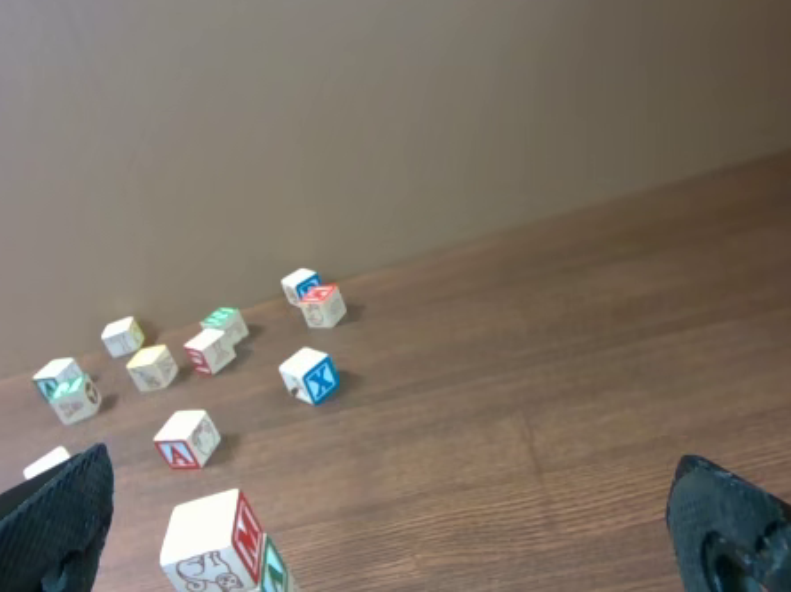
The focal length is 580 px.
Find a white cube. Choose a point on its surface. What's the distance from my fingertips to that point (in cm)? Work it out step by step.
Where the fingertips would meet: pixel (389, 482), depth: about 9.5 cm
White cube: pixel (189, 438), depth: about 41.2 cm
Forward = object depth - fingertip depth = 41.2 - 9.5 = 31.7 cm
Right of the fingertips: about -14.4 cm
Down from the fingertips: about 8.5 cm
Distance = sqrt(forward^2 + right^2 + down^2) = sqrt(31.7^2 + (-14.4)^2 + 8.5^2) = 35.8 cm
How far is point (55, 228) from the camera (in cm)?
61.1
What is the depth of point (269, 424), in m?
0.444
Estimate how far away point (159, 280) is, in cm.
64.3
